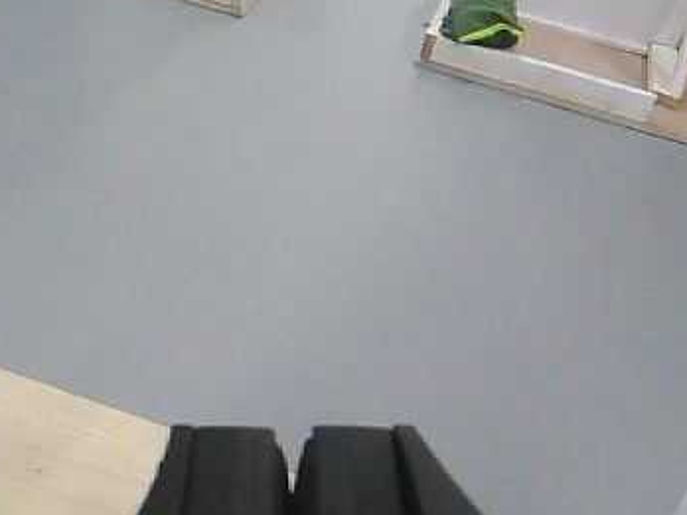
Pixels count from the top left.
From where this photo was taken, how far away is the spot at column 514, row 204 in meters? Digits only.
2.16

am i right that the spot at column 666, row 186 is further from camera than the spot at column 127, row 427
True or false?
True.

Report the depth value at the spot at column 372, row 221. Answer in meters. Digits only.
1.99

